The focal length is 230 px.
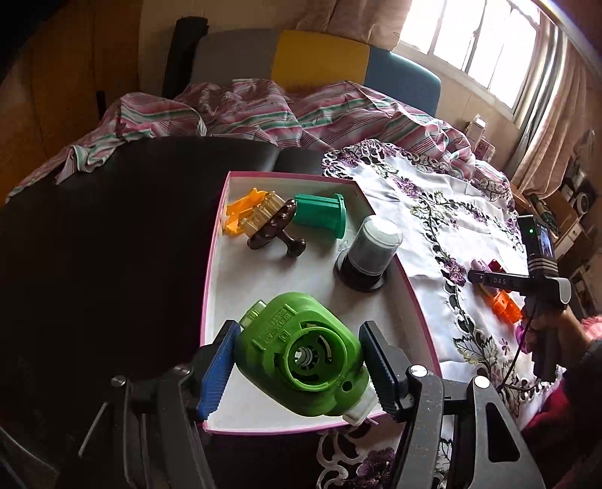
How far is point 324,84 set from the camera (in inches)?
28.57

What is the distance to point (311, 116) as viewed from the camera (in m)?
0.61

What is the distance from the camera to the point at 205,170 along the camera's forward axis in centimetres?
34.9

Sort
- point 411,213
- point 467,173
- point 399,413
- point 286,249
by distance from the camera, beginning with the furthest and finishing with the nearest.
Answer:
point 467,173 > point 411,213 > point 286,249 > point 399,413

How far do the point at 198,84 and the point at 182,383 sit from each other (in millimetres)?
1095

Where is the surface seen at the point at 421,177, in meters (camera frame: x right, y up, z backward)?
(0.304, 0.214, -0.492)

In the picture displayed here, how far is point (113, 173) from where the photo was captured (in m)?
0.32

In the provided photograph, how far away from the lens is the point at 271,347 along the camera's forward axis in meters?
0.10

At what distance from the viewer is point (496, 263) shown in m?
0.31

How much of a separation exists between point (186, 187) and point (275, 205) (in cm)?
19.1

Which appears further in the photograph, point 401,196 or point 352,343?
point 401,196

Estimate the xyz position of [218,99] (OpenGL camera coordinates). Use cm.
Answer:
(-26.9, 54.6, -59.5)

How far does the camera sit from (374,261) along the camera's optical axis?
0.688 feet

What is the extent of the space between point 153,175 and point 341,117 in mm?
564

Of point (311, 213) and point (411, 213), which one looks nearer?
point (311, 213)

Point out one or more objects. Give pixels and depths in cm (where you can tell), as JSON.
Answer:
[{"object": "green housing", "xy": [301, 361], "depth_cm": 10.0}, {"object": "tray", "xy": [215, 271]}]

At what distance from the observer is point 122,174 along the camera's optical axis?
0.32 m

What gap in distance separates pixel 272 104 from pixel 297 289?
0.60 metres
